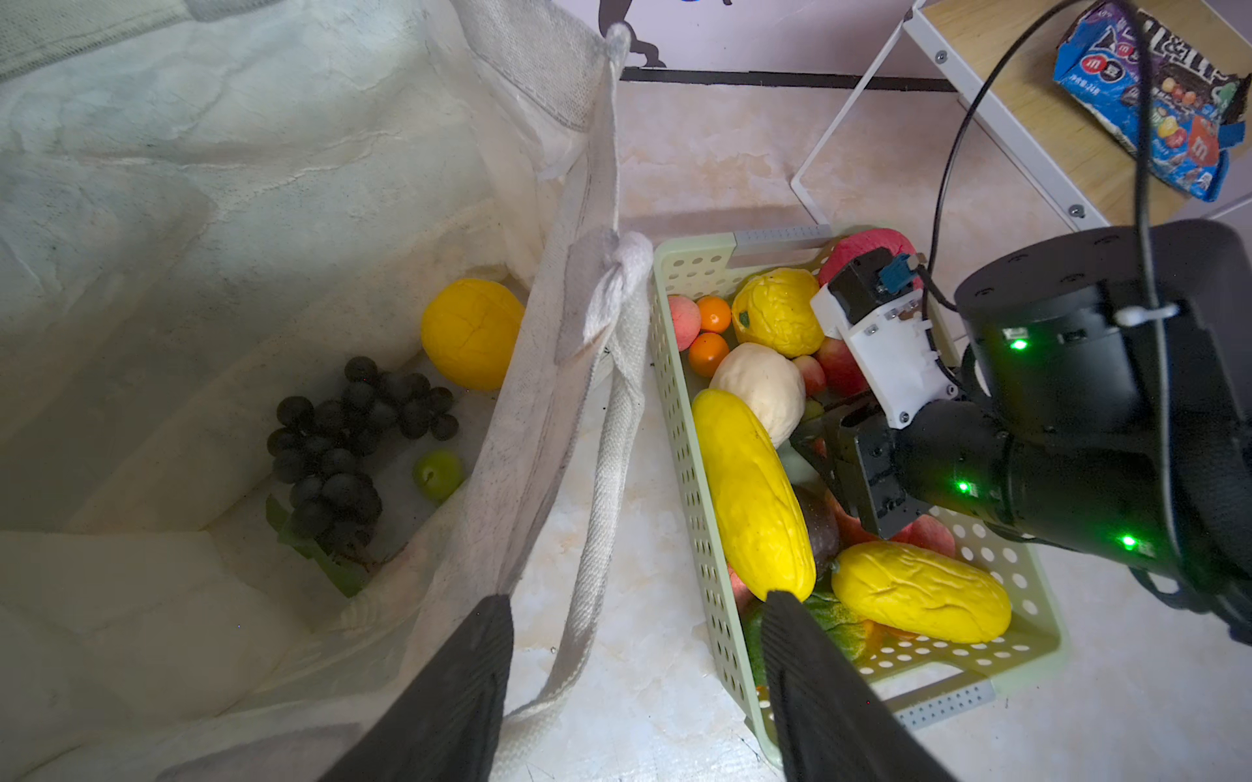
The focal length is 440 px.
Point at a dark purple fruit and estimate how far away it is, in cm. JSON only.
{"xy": [445, 425], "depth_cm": 30.7}
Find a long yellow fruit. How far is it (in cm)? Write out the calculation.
Pixel: (763, 530)
Opposite edges: (713, 505), (790, 485)
Span in the image = √((790 - 713)² + (505 - 485)²) = 80 px
Physical span ≈ 4.5 cm
Distance = focal length · physical span / span in the image = 440 · 4.5 / 80 = 24.8 cm
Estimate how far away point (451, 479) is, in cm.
29.5
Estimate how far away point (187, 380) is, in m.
0.227
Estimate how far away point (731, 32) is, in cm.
47.9
